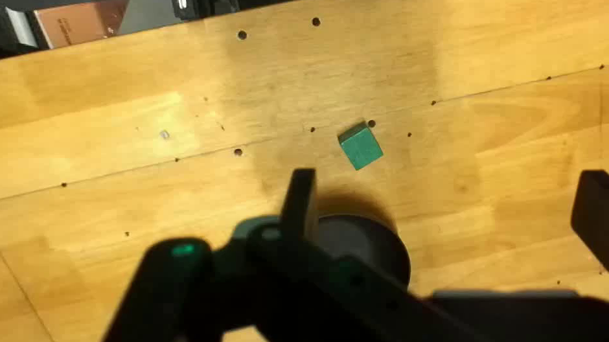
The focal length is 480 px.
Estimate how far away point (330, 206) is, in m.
0.578
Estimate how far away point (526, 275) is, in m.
0.641
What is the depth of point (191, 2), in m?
0.462
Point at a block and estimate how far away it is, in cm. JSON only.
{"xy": [363, 148], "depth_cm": 54.1}
